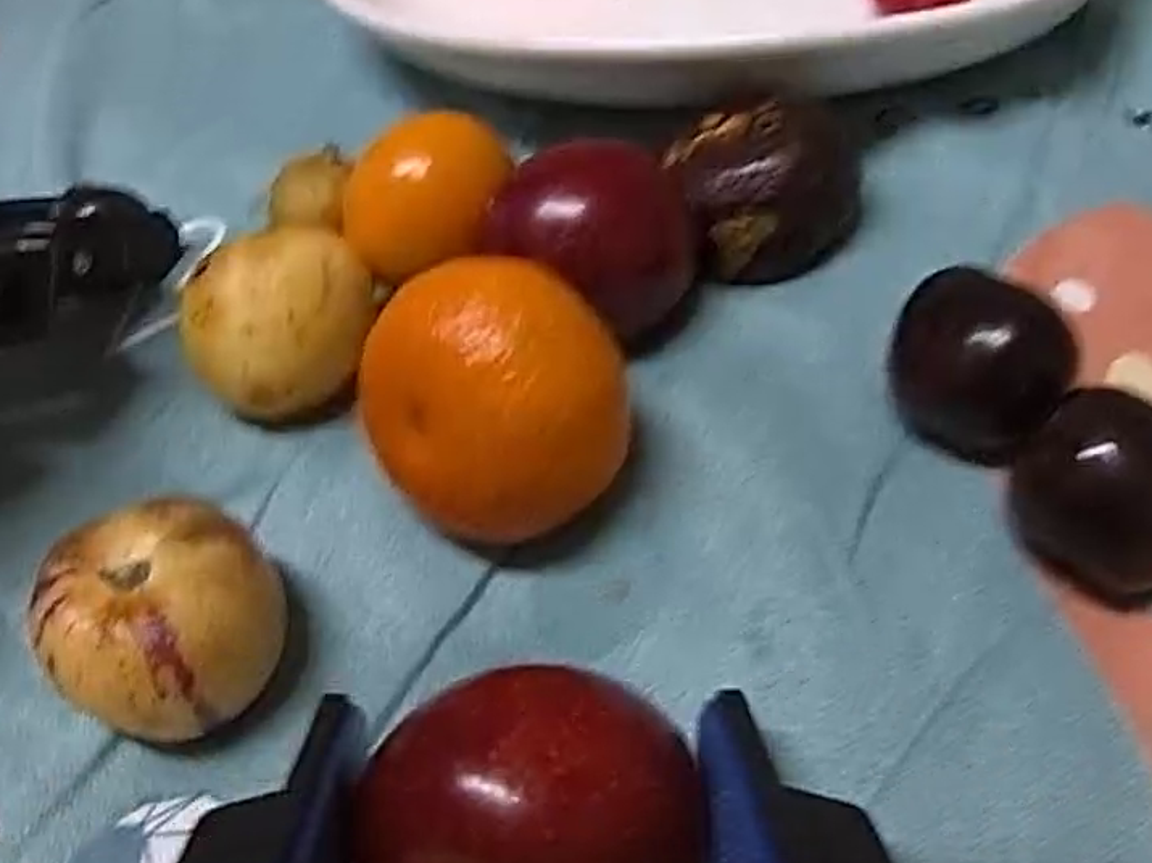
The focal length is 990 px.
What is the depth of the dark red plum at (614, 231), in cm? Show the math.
True span ≈ 3.8 cm
Edge pixels: (516, 167), (693, 282)
Span in pixels = √((693 − 516)² + (282 − 167)²) = 211 px
Depth = focal length × true span ÷ span in pixels = 990 × 3.8 ÷ 211 = 17.8 cm
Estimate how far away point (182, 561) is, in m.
0.143
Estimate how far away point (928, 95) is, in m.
0.215
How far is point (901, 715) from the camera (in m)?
0.127
